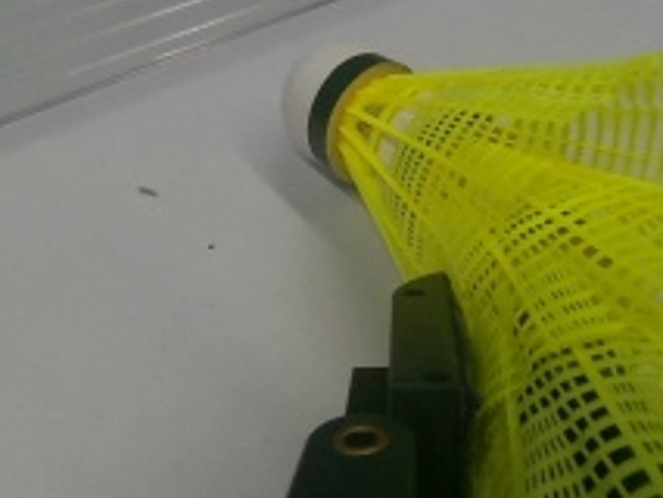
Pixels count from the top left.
- What distance is there between the spot @ x=79, y=10 and pixel x=76, y=48?
- 1.6 cm
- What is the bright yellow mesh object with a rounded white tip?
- It is a badminton shuttlecock with a plastic skirt.
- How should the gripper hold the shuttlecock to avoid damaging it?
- Grip it gently, ideally by the firm rounded base, because the thin mesh can bend or crush easily.
- Which is at less depth: pixel x=126, y=26 or pixel x=79, y=381?
- Pixel x=79, y=381
- Determine whether pixel x=368, y=403 is positioned farther from the camera than pixel x=437, y=51.
- No
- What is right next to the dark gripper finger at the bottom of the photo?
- The shuttlecock's yellow skirt
- If you measured from the camera, would the spot @ x=79, y=10 or pixel x=147, y=238 be closer?
- Pixel x=147, y=238
